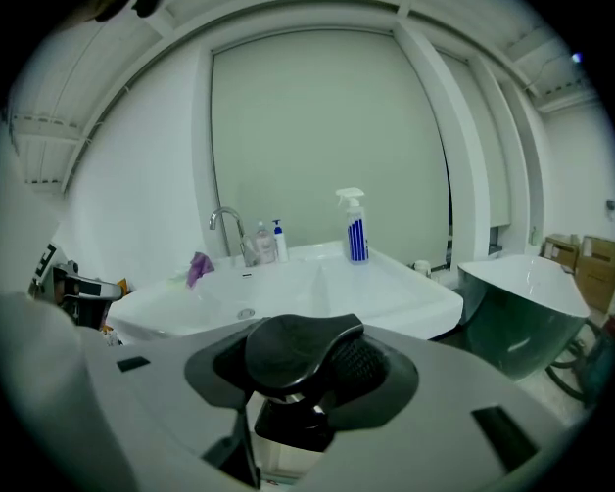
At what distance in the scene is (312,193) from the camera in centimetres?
79.1

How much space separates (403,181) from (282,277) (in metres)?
0.885

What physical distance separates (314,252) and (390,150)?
771 mm

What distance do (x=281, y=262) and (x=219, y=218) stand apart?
1.775 ft

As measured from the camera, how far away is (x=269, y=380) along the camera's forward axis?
60 millimetres

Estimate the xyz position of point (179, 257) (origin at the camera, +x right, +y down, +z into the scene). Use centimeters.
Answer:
(-72.2, 6.5, 67.9)

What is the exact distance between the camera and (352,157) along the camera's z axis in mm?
750

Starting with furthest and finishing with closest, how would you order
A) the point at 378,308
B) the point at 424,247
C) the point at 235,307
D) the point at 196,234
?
the point at 424,247
the point at 196,234
the point at 235,307
the point at 378,308

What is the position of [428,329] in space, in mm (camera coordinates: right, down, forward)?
(175, 119, 163)

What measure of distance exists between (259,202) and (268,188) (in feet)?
0.327

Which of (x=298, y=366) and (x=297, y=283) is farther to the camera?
(x=297, y=283)

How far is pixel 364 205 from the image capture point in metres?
0.809

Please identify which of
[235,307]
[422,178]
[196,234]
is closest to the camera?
[235,307]

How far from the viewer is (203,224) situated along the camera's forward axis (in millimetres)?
669

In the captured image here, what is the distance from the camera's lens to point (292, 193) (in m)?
0.791

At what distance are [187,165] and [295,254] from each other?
733 millimetres

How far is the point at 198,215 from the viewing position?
2.095ft

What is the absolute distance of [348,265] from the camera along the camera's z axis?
0.472 m

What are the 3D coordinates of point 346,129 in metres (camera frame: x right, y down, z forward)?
(0.225, -0.669, 0.714)

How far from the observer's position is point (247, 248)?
59.0 centimetres

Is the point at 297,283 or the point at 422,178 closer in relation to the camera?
the point at 297,283

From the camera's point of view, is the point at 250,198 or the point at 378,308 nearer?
the point at 378,308

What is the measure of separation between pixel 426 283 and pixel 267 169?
0.854 metres
